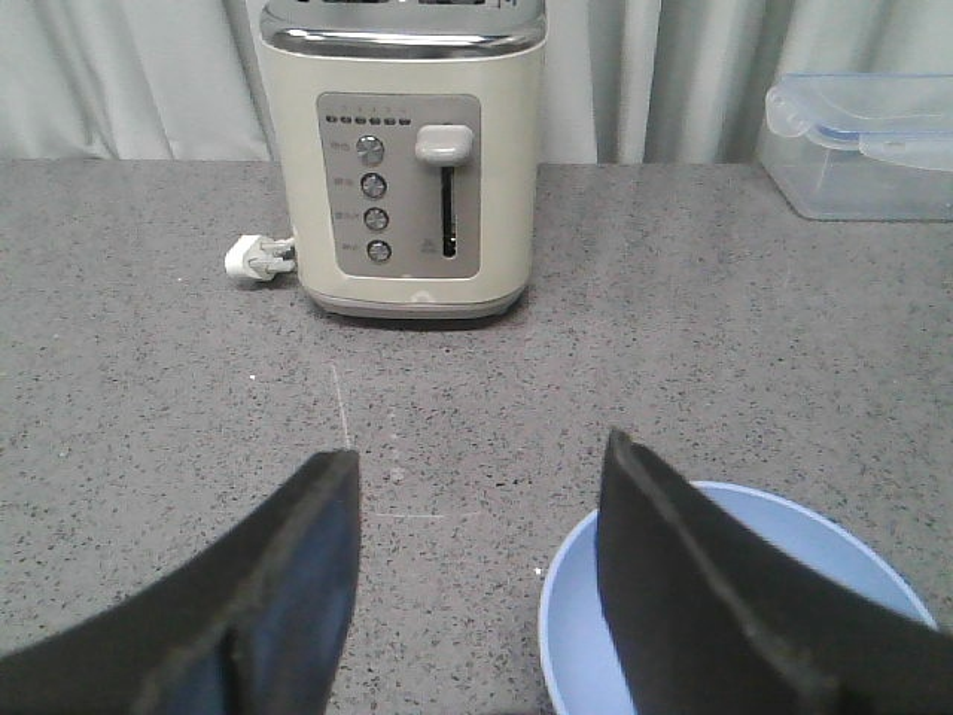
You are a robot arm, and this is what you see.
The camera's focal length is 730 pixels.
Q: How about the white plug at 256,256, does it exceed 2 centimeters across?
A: yes
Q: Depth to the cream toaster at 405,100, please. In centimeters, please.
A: 37
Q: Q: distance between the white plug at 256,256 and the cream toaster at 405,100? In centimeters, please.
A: 18
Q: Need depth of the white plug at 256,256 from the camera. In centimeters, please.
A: 49
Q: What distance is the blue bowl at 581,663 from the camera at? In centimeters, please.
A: 27
